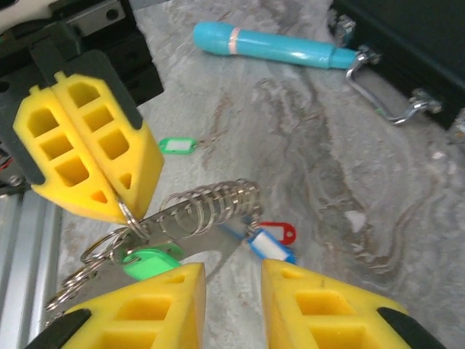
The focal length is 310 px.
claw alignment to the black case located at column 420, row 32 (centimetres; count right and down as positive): +20.8, -5.4
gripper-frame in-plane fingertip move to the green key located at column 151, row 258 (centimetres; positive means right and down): -3.5, +2.6
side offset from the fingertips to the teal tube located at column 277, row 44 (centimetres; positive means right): +6.3
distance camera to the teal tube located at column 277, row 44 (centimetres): 41.6
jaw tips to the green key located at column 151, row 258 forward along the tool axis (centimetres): 3.5
